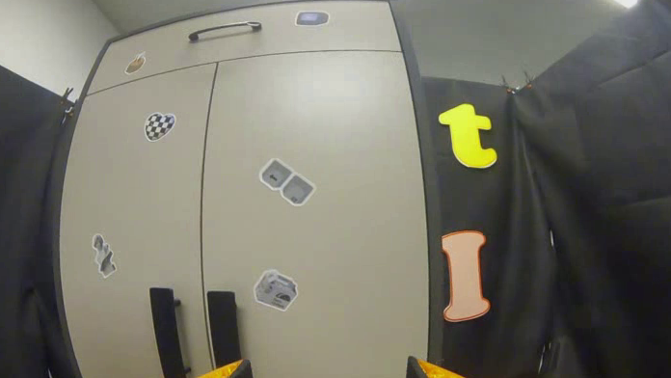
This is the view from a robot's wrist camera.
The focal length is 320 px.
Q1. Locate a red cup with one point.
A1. red cup not found

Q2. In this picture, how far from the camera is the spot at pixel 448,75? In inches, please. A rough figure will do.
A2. 41 inches

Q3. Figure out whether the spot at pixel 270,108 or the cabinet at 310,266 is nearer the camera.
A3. the cabinet at 310,266

